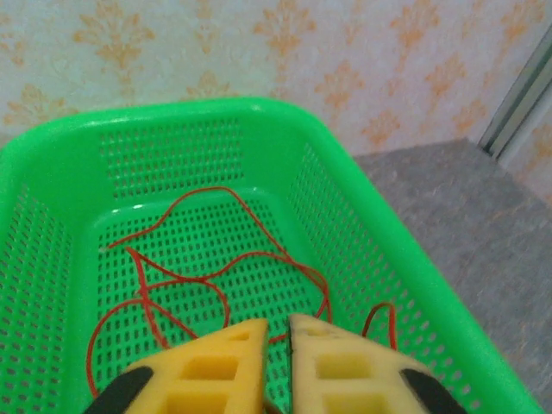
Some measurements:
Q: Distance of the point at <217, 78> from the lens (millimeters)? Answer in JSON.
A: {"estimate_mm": 317}
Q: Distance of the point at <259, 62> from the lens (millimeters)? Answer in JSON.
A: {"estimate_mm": 319}
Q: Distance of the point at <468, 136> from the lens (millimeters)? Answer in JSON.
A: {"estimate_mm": 497}
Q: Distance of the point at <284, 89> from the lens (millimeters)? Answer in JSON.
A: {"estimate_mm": 348}
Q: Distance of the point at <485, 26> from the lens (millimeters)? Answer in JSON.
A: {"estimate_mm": 370}
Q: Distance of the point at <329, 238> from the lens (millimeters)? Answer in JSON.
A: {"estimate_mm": 286}
